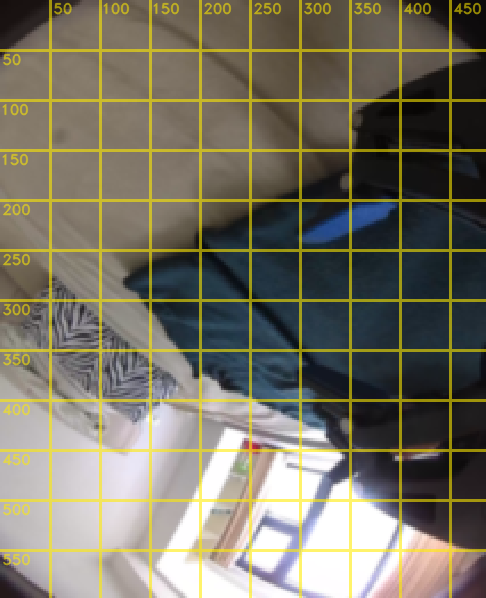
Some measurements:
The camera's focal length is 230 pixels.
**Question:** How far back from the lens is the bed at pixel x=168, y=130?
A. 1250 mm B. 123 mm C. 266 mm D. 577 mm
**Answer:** B

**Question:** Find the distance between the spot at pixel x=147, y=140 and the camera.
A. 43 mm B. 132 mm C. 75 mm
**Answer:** B

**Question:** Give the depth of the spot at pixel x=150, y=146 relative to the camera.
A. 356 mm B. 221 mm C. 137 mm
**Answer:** C

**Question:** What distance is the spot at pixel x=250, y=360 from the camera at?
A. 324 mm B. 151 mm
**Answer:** A

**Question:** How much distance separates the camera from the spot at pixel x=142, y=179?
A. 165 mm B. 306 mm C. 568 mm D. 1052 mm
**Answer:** A

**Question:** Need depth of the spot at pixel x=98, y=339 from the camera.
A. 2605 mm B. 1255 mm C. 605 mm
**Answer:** C

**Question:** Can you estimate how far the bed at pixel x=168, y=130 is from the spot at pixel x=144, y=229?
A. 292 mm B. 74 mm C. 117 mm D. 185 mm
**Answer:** C

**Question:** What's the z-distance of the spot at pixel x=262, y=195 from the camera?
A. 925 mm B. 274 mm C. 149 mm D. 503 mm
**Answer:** C

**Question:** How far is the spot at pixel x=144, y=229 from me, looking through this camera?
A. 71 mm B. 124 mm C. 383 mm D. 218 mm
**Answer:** D

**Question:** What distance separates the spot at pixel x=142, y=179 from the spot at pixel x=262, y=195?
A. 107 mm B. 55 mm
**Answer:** A

